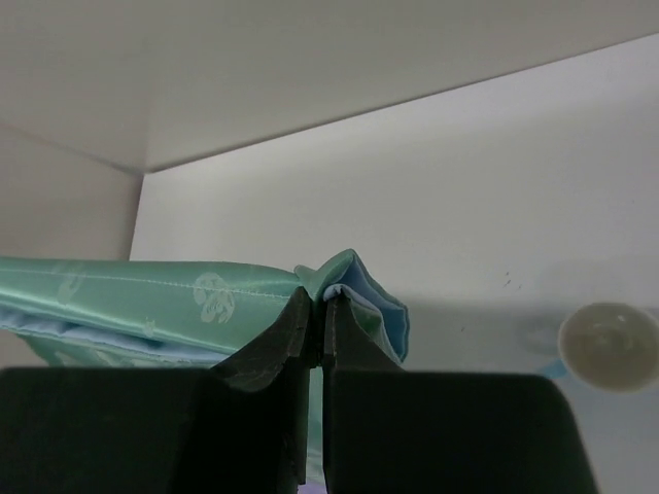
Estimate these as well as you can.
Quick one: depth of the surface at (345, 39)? ~19.9 in.
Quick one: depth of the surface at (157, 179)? ~36.9 in.
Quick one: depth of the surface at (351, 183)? ~25.6 in.
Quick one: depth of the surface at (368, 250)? ~23.9 in.
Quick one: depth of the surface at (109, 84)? ~24.3 in.
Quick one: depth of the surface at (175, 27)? ~19.4 in.
